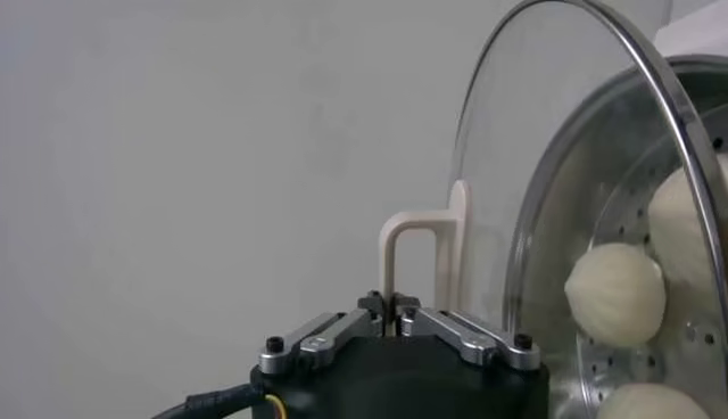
- The spot at x=679, y=249 or the spot at x=372, y=21, farther from camera?
- the spot at x=372, y=21
- The spot at x=561, y=354 or the spot at x=50, y=387, farther from camera?
- the spot at x=50, y=387
- The spot at x=670, y=312 or the spot at x=114, y=190, farther from camera?
- the spot at x=114, y=190
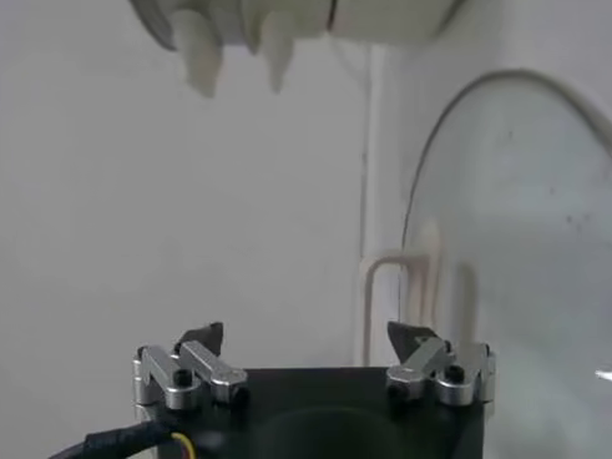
- The spot at x=11, y=121 or the spot at x=455, y=253, farther from camera?
- the spot at x=11, y=121
- The spot at x=583, y=327 or the spot at x=125, y=131, farther from camera?
- the spot at x=125, y=131
- The spot at x=491, y=319 or the spot at x=120, y=181, farther from camera?
- the spot at x=120, y=181
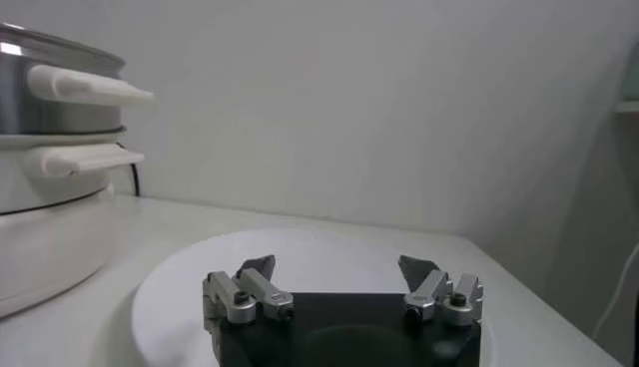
- The spot at x=524, y=69 or the spot at x=70, y=99, farther from camera?
- the spot at x=524, y=69
- The spot at x=263, y=56 or the spot at x=614, y=266, farther from camera?
- the spot at x=614, y=266
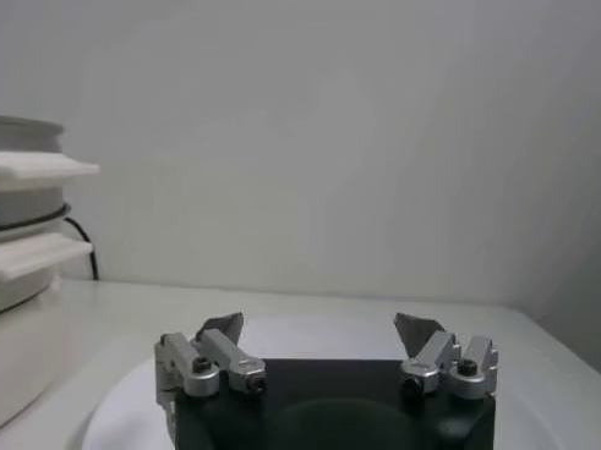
- The spot at x=103, y=247 or the spot at x=233, y=432, farther from camera?
- the spot at x=103, y=247
